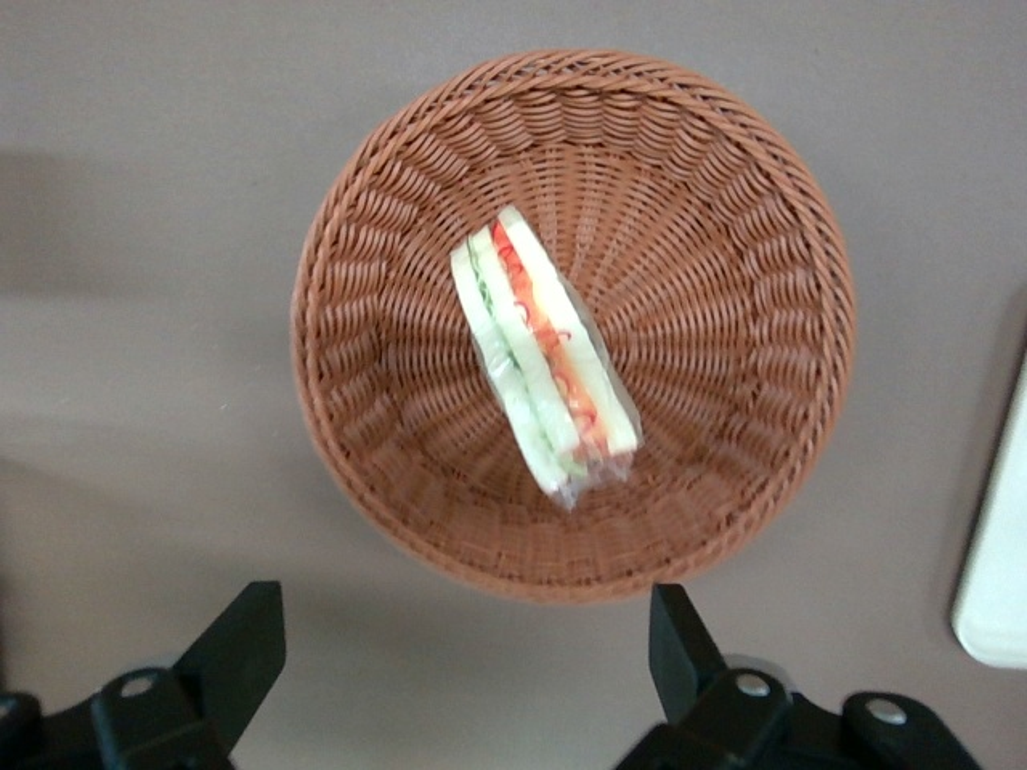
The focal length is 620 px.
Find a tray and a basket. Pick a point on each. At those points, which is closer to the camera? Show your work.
Tray: at (1003, 579), depth ≈ 41.0 cm
Basket: at (387, 466), depth ≈ 36.8 cm
Compare the depths: 36.8 < 41.0
Answer: basket
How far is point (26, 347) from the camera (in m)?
0.391
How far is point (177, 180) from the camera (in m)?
0.362
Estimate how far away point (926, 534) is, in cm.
40.5
